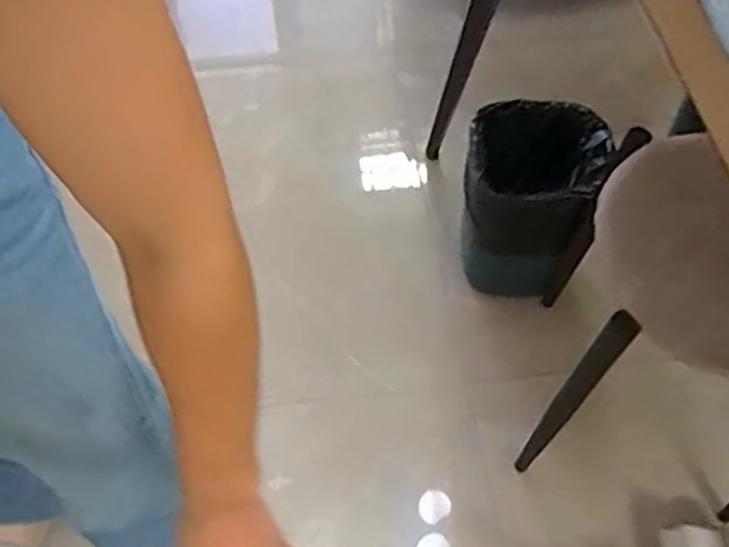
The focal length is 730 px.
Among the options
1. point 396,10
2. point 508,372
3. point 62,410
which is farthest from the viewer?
point 396,10

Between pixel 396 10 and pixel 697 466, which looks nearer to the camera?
pixel 697 466

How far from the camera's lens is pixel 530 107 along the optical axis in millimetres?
1183

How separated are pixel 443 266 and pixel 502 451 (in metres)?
0.362

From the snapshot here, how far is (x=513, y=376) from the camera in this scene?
122.5 cm

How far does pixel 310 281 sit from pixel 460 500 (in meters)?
0.464

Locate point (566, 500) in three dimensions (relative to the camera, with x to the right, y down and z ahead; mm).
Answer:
(306, 342, 1096)

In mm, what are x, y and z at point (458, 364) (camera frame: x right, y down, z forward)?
(162, 157, 1253)

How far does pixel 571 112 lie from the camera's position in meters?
1.155

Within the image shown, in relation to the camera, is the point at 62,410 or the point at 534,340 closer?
the point at 62,410

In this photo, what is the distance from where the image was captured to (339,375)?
48.83 inches

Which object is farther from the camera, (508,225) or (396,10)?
(396,10)

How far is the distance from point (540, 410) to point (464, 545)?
0.257 metres

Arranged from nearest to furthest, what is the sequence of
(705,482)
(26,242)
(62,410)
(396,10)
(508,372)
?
(26,242) < (62,410) < (705,482) < (508,372) < (396,10)

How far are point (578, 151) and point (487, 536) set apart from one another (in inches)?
23.61

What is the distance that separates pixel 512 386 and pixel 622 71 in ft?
2.437

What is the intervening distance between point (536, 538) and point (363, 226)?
2.109ft

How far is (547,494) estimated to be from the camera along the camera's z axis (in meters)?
1.107

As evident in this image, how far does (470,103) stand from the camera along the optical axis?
1.565 metres

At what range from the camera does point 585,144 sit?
1.120 m

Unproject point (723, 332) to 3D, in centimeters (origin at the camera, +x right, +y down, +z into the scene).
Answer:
(39.3, 6.4, 79.5)

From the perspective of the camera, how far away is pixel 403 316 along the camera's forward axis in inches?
51.56

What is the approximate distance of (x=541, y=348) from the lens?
1238mm
